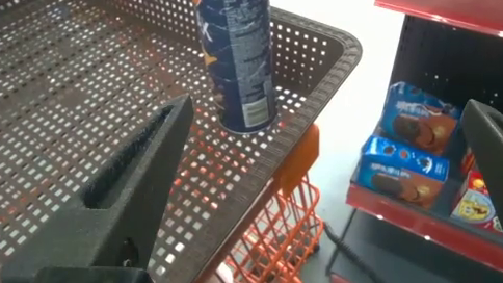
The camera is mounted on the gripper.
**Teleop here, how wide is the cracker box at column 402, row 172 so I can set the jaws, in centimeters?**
The cracker box at column 402, row 172: about 13.9 cm.

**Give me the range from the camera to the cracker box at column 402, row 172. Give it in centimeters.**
Looks like 58.0 cm.

